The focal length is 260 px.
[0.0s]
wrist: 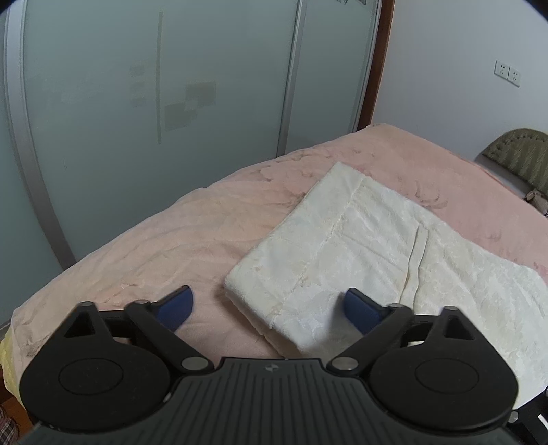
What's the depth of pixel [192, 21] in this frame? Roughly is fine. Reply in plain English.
Looking through the camera, pixel [192, 21] is about 42 cm away.
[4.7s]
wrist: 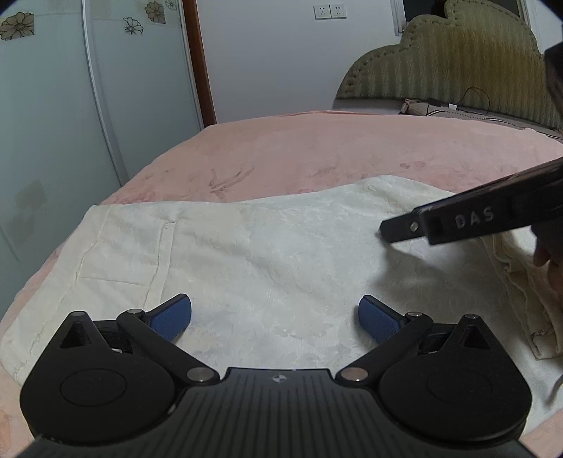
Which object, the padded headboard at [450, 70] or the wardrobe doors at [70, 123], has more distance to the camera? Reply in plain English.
Of the two, the padded headboard at [450, 70] and the wardrobe doors at [70, 123], the farther is the padded headboard.
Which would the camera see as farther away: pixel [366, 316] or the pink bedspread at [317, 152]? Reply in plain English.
Between pixel [366, 316] and the pink bedspread at [317, 152], the greater distance from the camera belongs to the pink bedspread at [317, 152].
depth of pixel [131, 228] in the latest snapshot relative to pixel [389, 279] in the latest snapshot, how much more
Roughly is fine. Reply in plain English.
The distance from the camera to pixel [131, 228] in the latest snapshot minus the distance to pixel [389, 279] in the latest snapshot comes out to 4 cm.
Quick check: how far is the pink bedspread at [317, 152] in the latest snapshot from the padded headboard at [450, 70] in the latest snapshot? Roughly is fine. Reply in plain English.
The pink bedspread at [317, 152] in the latest snapshot and the padded headboard at [450, 70] in the latest snapshot are 138 cm apart.
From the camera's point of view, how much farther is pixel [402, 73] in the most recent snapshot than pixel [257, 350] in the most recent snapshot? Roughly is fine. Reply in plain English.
Pixel [402, 73] in the most recent snapshot is more remote from the camera than pixel [257, 350] in the most recent snapshot by 98 cm.
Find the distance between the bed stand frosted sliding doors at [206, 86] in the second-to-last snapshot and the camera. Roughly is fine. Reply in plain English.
The bed stand frosted sliding doors at [206, 86] in the second-to-last snapshot has a depth from the camera of 56 cm.
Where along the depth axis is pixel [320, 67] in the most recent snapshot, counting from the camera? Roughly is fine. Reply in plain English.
Pixel [320, 67] in the most recent snapshot has a depth from the camera of 122 cm.
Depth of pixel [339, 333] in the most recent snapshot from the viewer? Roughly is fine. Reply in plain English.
The camera's distance to pixel [339, 333] in the most recent snapshot comes out to 14 cm.
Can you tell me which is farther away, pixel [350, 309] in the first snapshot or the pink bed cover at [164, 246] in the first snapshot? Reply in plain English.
Between pixel [350, 309] in the first snapshot and the pink bed cover at [164, 246] in the first snapshot, the object deeper in the scene is the pink bed cover at [164, 246] in the first snapshot.
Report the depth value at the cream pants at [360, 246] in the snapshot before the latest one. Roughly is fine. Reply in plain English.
In camera coordinates, the cream pants at [360, 246] in the snapshot before the latest one has a depth of 19 cm.
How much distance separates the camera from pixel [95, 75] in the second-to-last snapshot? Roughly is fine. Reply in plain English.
Pixel [95, 75] in the second-to-last snapshot is at a depth of 34 cm.
